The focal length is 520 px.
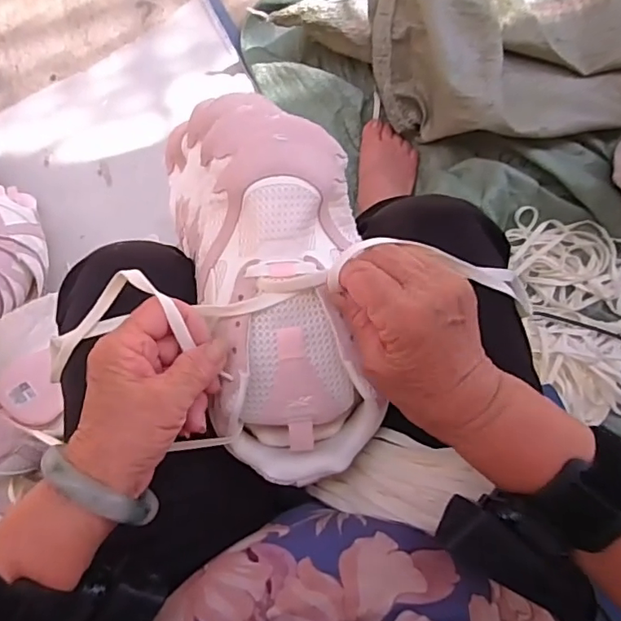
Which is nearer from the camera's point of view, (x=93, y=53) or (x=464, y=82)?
(x=464, y=82)

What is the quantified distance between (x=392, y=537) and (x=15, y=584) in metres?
0.21

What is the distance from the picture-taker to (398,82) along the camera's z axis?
742 millimetres

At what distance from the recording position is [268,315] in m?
0.32

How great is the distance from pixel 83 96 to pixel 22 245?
28.4 centimetres

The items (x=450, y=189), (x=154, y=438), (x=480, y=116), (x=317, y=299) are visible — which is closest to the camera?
(x=154, y=438)

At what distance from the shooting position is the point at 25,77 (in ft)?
2.60

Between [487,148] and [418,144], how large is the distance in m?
0.10

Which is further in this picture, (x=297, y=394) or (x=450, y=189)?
(x=450, y=189)

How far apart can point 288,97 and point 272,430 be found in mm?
598

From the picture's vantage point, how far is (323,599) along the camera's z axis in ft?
0.98

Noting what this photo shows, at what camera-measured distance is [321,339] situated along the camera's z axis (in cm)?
33.1

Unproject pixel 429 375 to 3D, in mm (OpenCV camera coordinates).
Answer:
(58, 32, 275)

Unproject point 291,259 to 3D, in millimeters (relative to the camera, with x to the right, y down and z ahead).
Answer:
(-15, -33, 331)

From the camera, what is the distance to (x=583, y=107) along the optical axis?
0.76 meters

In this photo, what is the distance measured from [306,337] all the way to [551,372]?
514 mm

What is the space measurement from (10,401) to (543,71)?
2.677 feet

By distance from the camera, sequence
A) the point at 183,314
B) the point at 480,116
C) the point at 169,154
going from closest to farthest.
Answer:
the point at 183,314 < the point at 169,154 < the point at 480,116

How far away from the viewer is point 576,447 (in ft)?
0.91

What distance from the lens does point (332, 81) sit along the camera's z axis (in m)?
0.77

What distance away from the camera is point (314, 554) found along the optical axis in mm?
323

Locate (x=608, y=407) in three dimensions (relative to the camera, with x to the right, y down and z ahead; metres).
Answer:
(0.399, 0.129, 0.766)
